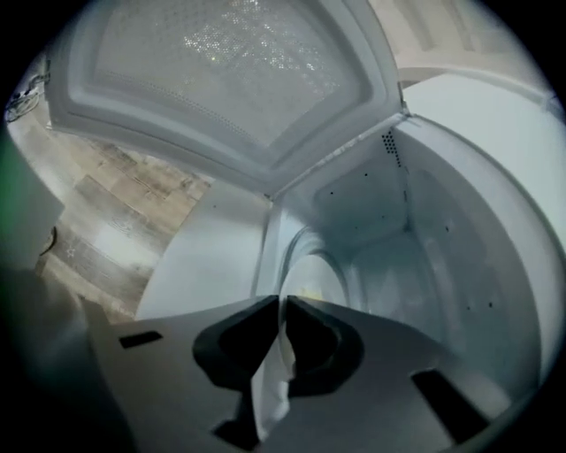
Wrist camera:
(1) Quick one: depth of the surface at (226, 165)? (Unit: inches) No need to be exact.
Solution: 6 inches or so.
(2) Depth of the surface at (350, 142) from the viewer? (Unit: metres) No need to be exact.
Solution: It's about 0.14 metres away.
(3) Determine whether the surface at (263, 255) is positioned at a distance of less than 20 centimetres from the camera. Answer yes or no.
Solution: Yes.
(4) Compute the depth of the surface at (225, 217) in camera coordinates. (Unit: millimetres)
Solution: 170 millimetres.
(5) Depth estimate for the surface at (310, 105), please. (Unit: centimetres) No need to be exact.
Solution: Its depth is about 11 centimetres.
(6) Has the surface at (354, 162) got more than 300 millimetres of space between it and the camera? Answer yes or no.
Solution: No.
